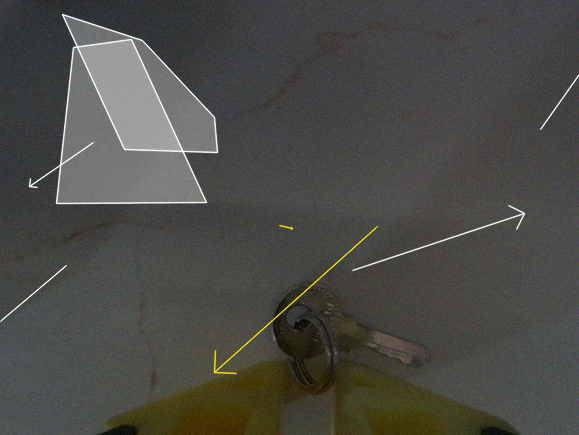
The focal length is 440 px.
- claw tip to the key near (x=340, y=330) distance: 14 mm
